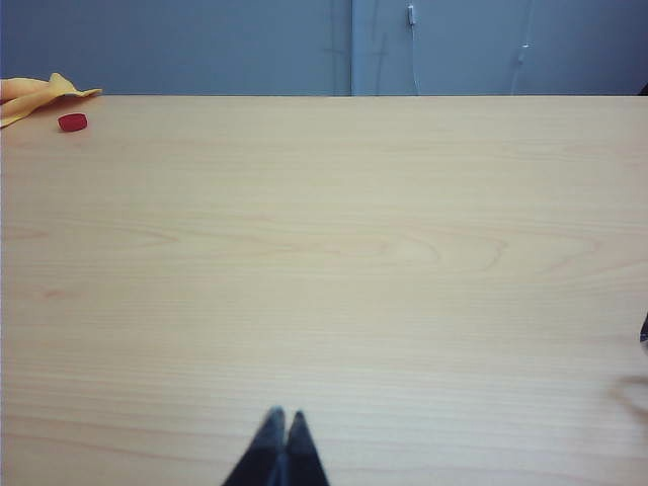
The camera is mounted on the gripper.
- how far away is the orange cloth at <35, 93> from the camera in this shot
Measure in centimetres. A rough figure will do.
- around 64 cm
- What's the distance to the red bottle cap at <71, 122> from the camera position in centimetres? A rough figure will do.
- around 59 cm
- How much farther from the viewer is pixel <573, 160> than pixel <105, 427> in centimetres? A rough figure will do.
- around 25 cm
